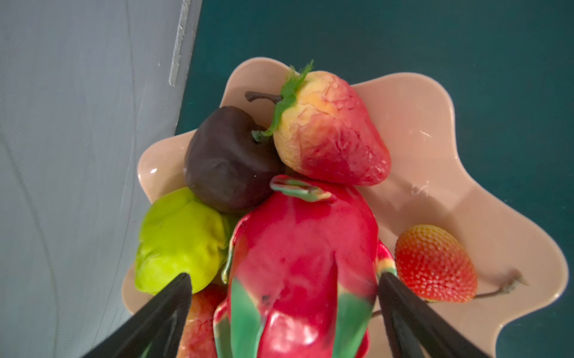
Prompt: If a caption for this image read 'the strawberry @ (435, 267) is on the right, the dark fruit @ (232, 166) is on the left', would the caption contain an error?
Response: No.

Prompt: Does a band rising from the image's bottom edge touch the dark fruit @ (232, 166) before it touches the strawberry @ (435, 267)?
Response: No.

Prompt: If the dark fruit @ (232, 166) and the strawberry @ (435, 267) are sorted by x with reverse=True, which ends up last, the dark fruit @ (232, 166) or the strawberry @ (435, 267)?
Response: The dark fruit.

